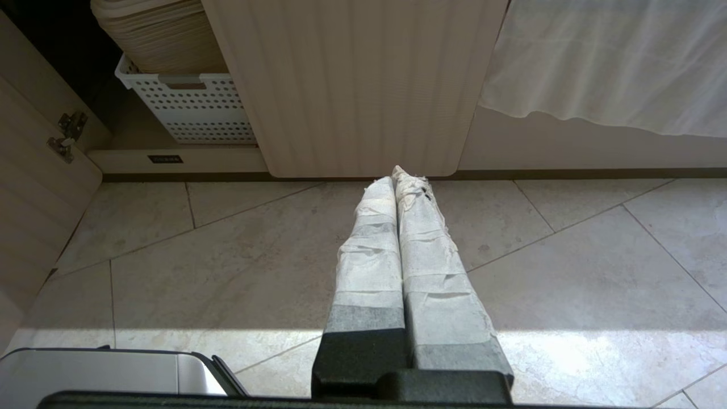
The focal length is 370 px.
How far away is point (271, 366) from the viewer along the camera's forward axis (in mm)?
662

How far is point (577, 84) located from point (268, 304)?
0.691 metres

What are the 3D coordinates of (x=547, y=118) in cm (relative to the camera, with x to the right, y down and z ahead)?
(34.1, -16.4, 68.1)

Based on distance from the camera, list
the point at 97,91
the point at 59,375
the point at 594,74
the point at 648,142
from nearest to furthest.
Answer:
the point at 59,375 → the point at 594,74 → the point at 648,142 → the point at 97,91

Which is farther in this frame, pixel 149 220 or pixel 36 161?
pixel 149 220

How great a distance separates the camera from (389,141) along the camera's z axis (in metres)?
0.726

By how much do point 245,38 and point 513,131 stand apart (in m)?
0.510

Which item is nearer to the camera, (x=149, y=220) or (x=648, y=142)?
(x=648, y=142)

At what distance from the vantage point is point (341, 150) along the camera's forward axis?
75.2 centimetres

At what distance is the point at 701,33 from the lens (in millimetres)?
530

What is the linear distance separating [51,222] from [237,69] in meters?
0.509

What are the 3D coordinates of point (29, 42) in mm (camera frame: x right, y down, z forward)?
(-629, -304, 673)

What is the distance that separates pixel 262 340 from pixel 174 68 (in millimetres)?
547

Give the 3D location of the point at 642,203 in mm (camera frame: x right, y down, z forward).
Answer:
(632, -6, 824)

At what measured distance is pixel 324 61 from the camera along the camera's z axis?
565 mm

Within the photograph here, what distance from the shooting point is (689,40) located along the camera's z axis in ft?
1.766

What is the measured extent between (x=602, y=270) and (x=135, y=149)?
1.023 metres

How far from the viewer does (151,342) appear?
695 millimetres

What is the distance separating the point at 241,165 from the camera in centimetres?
83.3

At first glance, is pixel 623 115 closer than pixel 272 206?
Yes

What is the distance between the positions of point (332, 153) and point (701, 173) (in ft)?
2.821

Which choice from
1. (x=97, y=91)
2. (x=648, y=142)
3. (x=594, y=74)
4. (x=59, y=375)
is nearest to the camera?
(x=59, y=375)

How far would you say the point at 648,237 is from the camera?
0.779m
